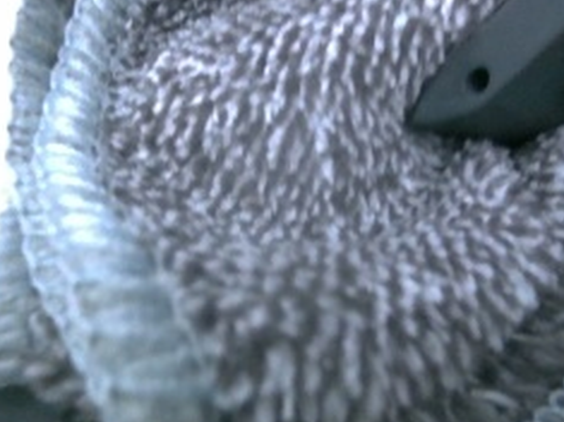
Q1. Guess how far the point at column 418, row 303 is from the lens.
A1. 5.3 cm.

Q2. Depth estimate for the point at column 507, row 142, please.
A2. 6.3 cm.

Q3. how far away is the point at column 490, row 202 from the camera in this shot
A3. 6.0 cm.

